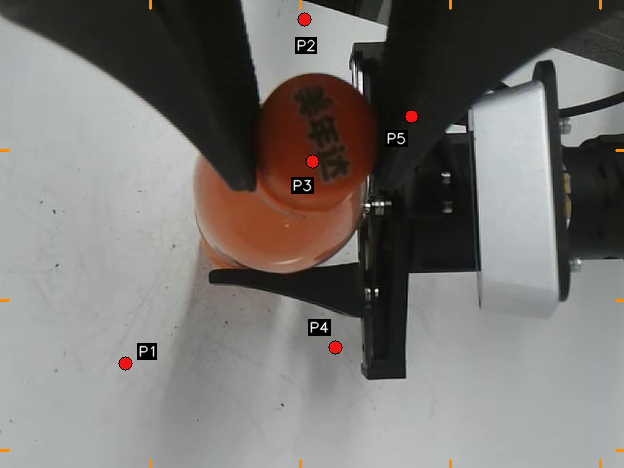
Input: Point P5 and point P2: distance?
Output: Roughly 12.6 inches.
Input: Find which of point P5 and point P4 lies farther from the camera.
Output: Point P4.
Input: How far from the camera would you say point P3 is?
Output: Roughly 4.0 inches.
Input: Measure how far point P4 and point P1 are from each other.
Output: Roughly 5.6 inches.
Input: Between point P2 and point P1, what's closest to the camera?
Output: Point P1.
